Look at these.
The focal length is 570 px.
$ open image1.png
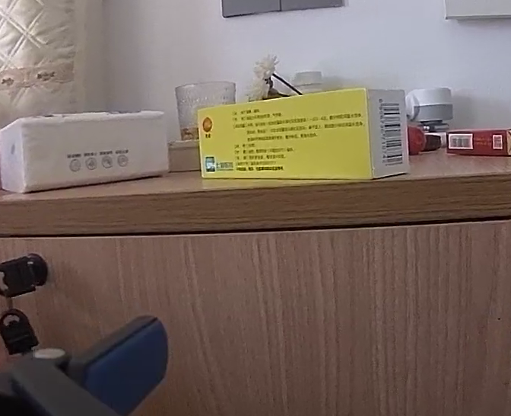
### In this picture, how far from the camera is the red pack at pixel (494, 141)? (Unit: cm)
42.1

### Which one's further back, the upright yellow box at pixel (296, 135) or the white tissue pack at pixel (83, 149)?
white tissue pack

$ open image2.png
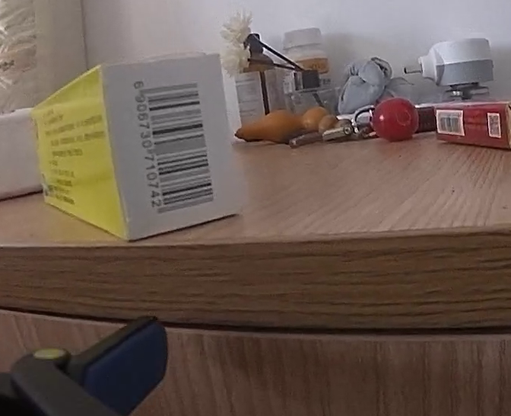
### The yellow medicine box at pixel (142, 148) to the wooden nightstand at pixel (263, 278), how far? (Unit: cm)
5.1

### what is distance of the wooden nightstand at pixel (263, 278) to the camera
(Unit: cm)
14.4

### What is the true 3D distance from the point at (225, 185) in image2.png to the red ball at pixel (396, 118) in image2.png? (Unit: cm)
20.7

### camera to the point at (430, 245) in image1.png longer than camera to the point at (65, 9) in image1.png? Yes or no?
no

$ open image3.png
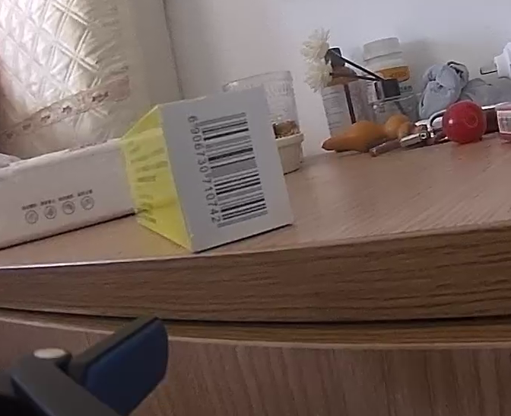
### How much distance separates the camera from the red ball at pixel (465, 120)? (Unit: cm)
34.8

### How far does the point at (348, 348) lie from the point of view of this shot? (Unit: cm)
14.3

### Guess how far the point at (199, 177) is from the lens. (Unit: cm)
18.8

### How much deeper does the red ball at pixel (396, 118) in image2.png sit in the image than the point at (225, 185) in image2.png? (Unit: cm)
17.5

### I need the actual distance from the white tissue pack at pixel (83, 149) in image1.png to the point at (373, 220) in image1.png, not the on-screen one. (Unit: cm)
24.7

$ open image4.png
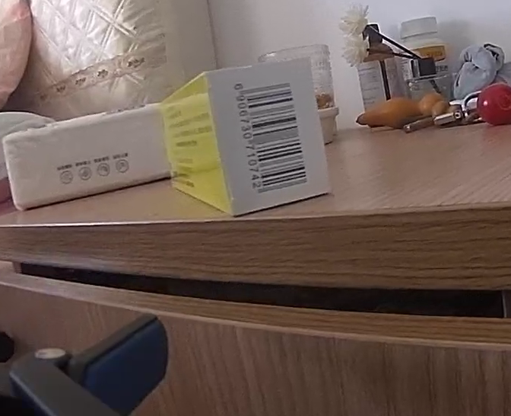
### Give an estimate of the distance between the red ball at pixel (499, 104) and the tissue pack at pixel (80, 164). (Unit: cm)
29.6

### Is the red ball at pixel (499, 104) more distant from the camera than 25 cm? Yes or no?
yes

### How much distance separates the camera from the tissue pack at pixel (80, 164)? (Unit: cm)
40.2

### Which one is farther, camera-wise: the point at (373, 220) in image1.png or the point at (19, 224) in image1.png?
point at (19, 224) in image1.png

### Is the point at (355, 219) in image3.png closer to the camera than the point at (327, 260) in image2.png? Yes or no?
no

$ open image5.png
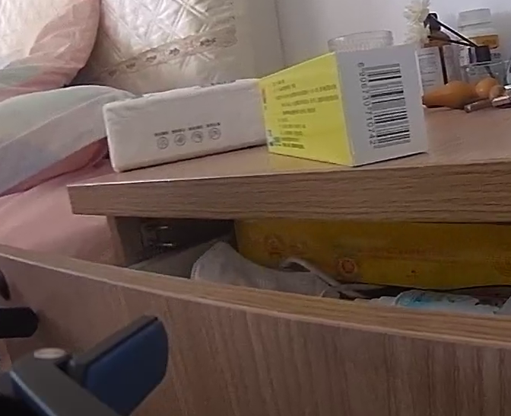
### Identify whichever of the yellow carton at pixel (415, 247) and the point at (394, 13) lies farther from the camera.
point at (394, 13)

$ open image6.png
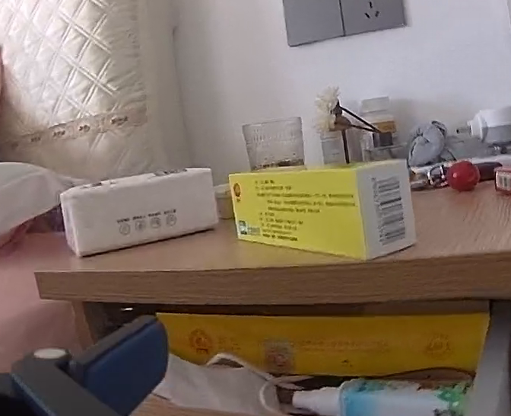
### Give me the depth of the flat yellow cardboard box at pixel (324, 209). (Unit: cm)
33.4

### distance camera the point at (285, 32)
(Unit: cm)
78.0

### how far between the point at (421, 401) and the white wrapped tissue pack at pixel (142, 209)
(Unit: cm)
28.4

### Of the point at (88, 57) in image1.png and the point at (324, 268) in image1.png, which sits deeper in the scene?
point at (88, 57) in image1.png

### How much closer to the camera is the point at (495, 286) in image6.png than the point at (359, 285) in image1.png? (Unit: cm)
4.6

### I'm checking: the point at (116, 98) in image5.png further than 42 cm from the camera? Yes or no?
yes

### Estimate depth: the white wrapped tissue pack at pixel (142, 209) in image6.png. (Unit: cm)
48.5

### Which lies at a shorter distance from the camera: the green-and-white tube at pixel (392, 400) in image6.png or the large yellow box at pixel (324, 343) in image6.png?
green-and-white tube

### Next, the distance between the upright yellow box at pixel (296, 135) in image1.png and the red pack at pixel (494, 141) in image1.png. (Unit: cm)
18.0

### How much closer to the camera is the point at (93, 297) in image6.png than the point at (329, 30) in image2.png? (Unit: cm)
16.0

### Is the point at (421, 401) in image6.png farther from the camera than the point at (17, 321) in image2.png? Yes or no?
yes

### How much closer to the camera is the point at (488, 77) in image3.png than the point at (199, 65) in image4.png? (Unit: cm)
24.0

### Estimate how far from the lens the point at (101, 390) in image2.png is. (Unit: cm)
10.2

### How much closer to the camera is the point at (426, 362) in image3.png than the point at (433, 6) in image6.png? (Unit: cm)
55.9

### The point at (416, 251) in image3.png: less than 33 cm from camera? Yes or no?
yes

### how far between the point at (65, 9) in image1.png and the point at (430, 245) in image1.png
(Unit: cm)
61.7

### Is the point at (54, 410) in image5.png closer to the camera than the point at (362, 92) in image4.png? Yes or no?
yes

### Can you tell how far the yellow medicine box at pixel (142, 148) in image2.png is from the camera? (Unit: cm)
15.9

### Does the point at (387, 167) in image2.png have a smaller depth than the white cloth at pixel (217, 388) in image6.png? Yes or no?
yes

